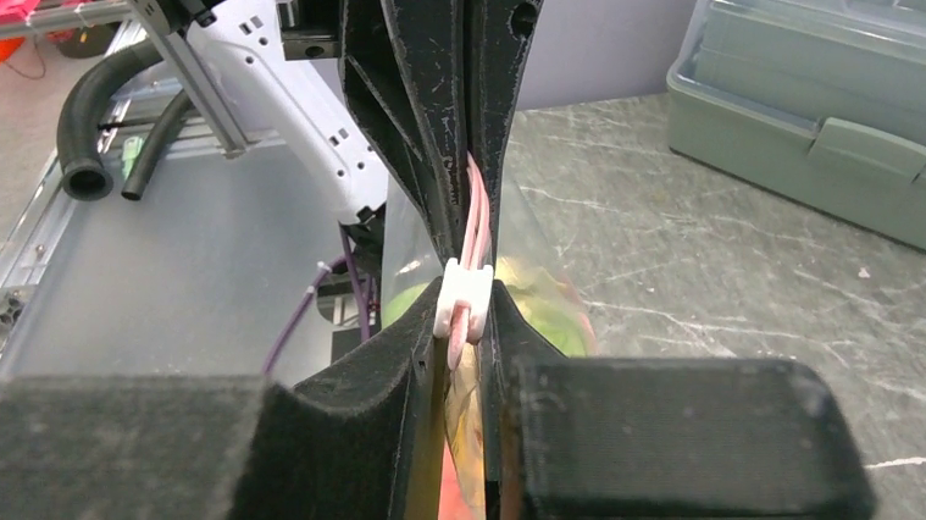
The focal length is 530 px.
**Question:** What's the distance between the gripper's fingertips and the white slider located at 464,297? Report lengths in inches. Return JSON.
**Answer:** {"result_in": 1.0}

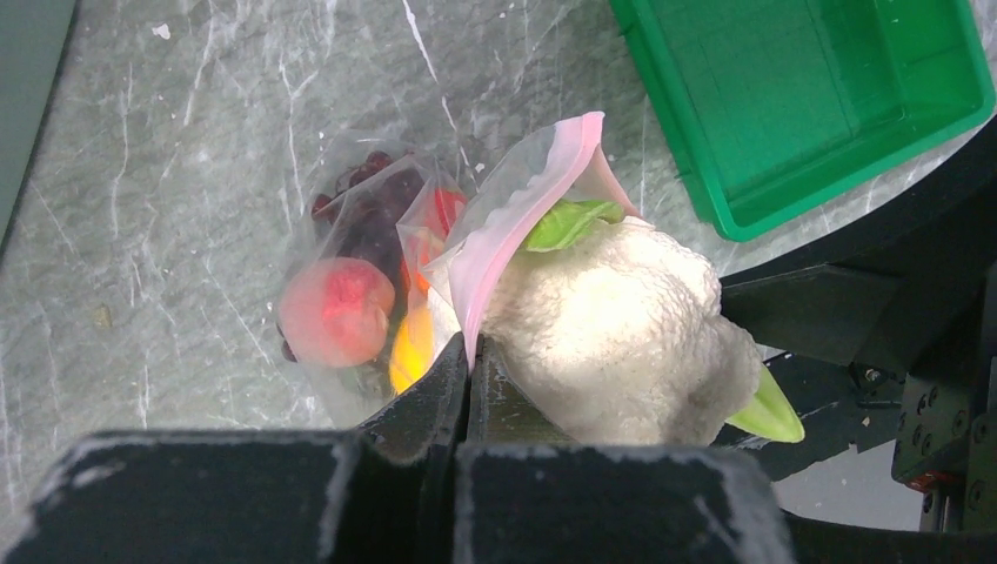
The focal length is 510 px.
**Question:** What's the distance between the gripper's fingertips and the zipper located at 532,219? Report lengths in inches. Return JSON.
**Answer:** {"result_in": 1.6}

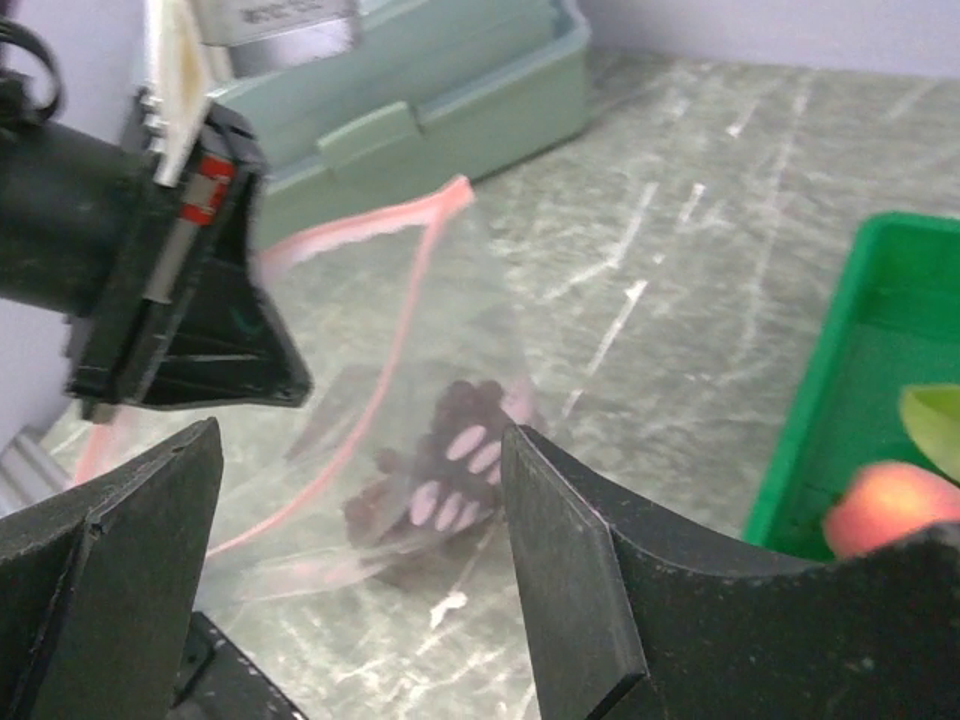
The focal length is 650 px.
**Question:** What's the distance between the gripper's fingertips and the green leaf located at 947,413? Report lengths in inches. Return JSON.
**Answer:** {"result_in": 16.4}

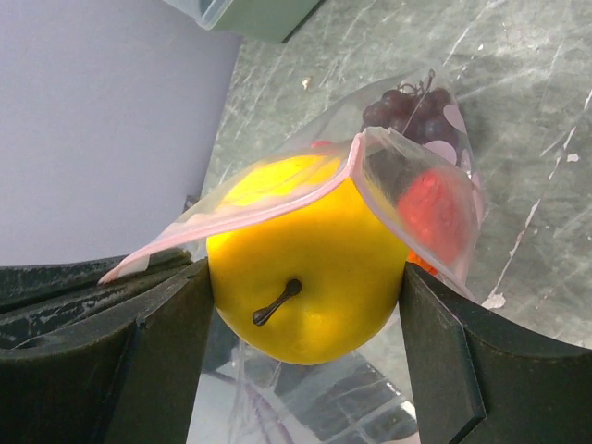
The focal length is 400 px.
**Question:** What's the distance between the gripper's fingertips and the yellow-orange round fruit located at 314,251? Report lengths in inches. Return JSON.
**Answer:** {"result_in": 0.9}

